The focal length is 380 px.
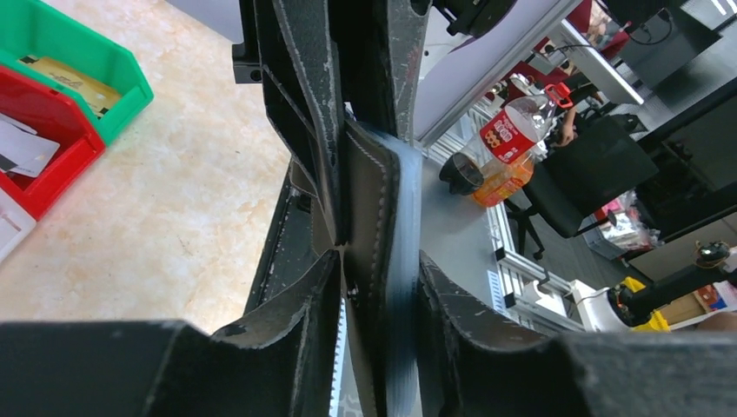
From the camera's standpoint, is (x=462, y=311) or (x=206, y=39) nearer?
(x=462, y=311)

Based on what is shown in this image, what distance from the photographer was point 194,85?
627 mm

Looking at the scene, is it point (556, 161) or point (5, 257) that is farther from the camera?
point (556, 161)

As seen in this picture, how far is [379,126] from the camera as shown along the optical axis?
5.12 inches

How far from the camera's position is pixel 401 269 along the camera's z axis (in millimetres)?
101

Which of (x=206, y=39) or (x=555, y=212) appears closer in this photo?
(x=206, y=39)

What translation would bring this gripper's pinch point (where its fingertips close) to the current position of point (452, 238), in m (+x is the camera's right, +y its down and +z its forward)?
(0.170, 0.046, 0.674)

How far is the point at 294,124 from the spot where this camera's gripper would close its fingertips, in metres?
0.066

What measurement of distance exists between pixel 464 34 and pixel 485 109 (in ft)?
3.192

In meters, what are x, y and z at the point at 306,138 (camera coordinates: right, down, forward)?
(-0.029, -0.029, 0.157)

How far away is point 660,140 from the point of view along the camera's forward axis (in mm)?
3965

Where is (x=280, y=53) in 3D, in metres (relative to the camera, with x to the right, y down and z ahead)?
(-0.037, -0.061, 0.148)

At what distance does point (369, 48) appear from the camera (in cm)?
13.3

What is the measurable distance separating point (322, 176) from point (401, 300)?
0.053 m

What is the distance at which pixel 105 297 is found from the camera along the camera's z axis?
0.387 meters

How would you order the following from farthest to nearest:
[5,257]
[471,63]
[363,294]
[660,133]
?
[660,133] → [471,63] → [5,257] → [363,294]

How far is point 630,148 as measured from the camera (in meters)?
2.481

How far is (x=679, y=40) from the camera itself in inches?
152.66

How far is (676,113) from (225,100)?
4.767 meters

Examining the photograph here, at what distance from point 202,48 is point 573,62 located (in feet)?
3.014

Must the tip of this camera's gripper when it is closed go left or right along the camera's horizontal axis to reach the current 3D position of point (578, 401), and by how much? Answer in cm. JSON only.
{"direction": "right", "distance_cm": 1.6}

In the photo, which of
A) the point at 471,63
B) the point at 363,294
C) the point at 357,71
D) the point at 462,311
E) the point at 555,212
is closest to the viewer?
the point at 462,311

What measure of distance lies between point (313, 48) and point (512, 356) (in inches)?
4.25

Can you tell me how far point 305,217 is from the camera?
1.999 ft

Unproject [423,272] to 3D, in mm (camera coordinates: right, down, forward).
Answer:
(15, 19, 113)

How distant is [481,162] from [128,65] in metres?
0.710

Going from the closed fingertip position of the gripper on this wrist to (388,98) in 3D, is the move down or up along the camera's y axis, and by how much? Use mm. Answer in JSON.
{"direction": "up", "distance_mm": 56}
